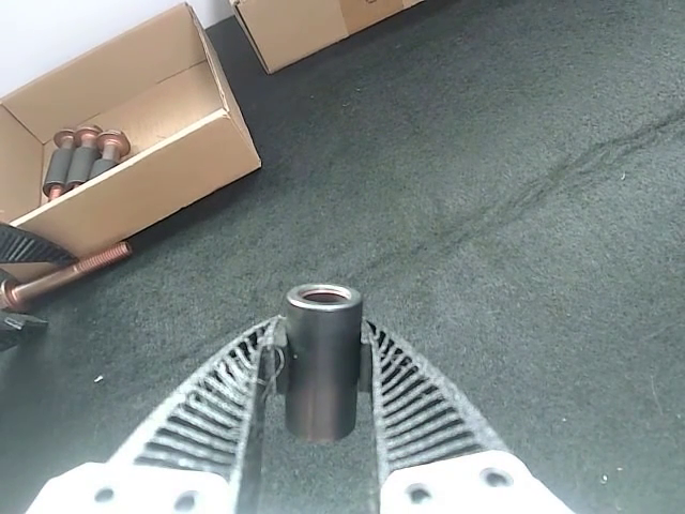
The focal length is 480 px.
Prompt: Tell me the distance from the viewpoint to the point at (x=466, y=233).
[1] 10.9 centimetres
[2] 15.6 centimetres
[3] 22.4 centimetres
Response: 3

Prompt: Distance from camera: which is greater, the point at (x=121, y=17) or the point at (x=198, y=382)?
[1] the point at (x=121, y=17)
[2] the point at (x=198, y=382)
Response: 1

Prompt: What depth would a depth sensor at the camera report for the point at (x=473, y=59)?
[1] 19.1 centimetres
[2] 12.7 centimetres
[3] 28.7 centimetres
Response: 3

